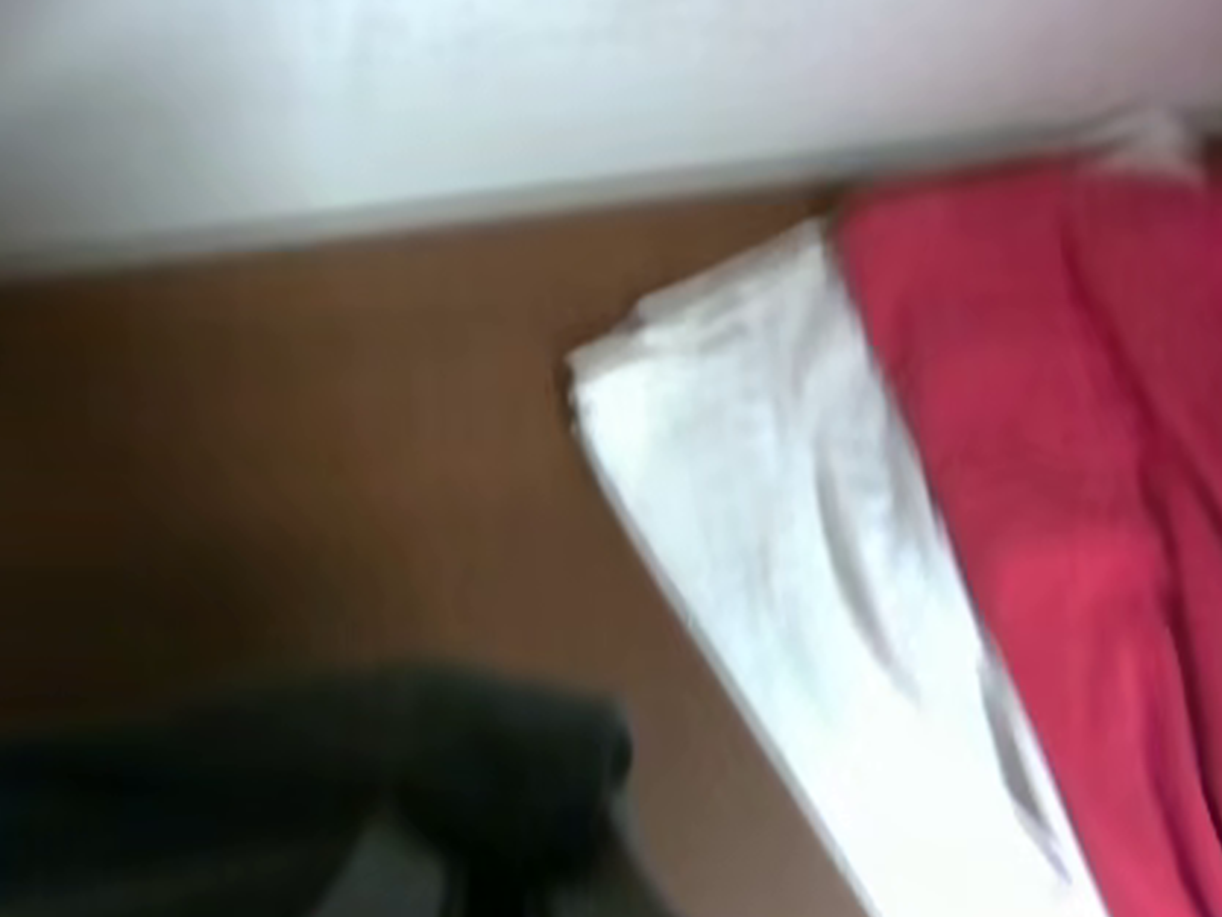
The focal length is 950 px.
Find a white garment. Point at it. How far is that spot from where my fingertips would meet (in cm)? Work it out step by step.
Where the fingertips would meet: pixel (487, 750), depth ≈ 9.5 cm
White garment: pixel (748, 446), depth ≈ 44.2 cm
Forward = object depth - fingertip depth = 44.2 - 9.5 = 34.7 cm
Right of the fingertips ≈ 12.1 cm
Down from the fingertips ≈ -1.3 cm
Total distance = √(forward² + right² + down²) = √(34.7² + 12.1² + (-1.3)²) = 36.8 cm
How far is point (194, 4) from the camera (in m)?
0.336
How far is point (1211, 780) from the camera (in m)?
0.387
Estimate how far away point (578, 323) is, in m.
0.474
